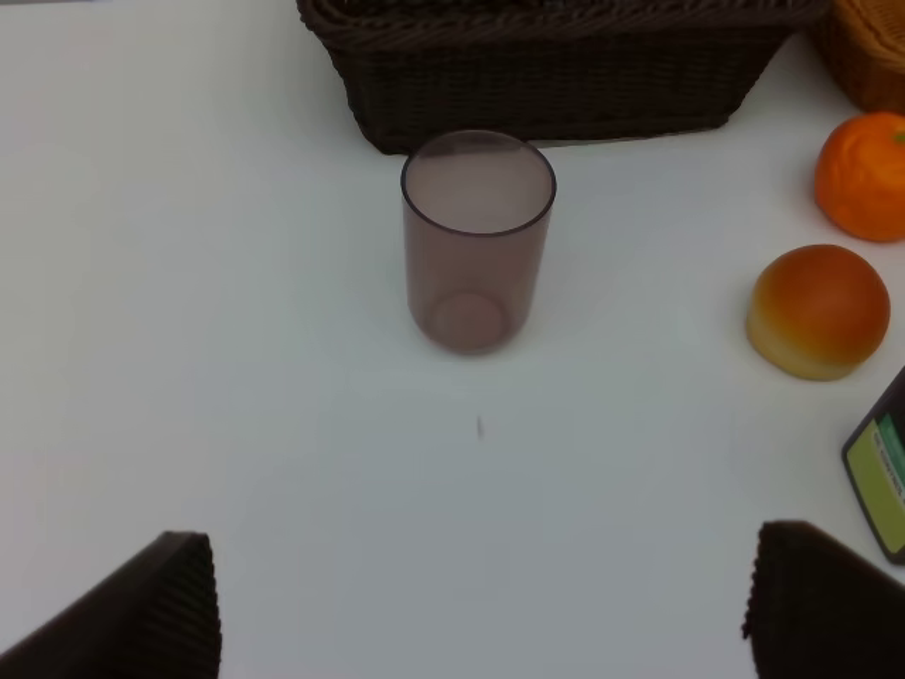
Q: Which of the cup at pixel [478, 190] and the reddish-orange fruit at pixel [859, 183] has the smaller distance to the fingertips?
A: the cup
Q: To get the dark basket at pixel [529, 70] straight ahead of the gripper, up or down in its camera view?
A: up
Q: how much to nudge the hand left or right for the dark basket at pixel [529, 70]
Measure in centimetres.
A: right 3.7 cm
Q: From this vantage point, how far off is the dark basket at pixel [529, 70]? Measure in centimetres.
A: 47.4 cm
